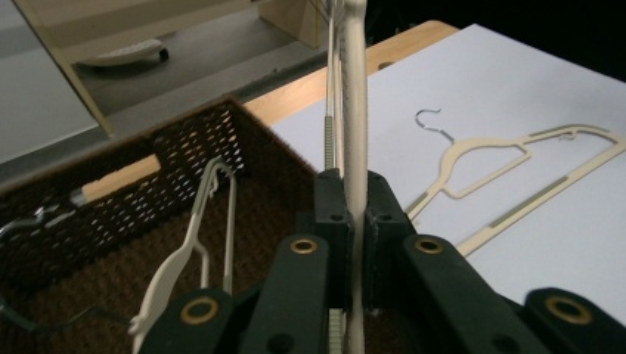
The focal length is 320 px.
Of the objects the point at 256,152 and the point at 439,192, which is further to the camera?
the point at 439,192

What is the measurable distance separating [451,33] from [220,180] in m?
0.62

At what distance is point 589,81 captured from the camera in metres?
0.55

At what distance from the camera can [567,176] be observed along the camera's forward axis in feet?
1.35

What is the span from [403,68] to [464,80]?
0.11m

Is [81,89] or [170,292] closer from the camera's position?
[170,292]

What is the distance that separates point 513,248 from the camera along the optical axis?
0.35 m

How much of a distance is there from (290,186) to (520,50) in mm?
583

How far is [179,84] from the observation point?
160.4cm

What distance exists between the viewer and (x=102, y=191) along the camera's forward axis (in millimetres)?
400

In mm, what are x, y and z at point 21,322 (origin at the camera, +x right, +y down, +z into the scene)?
(-255, 127, 279)

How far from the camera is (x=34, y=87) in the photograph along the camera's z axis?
1.10 metres

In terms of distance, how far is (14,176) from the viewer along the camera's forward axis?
47.82 inches

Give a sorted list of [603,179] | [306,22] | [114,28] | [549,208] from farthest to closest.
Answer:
[306,22]
[114,28]
[603,179]
[549,208]

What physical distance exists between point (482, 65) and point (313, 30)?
1360mm

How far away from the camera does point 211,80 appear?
1.63 meters

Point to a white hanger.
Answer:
(183, 255)

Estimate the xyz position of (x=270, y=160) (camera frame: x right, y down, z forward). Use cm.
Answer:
(-4.3, -1.7, 32.2)
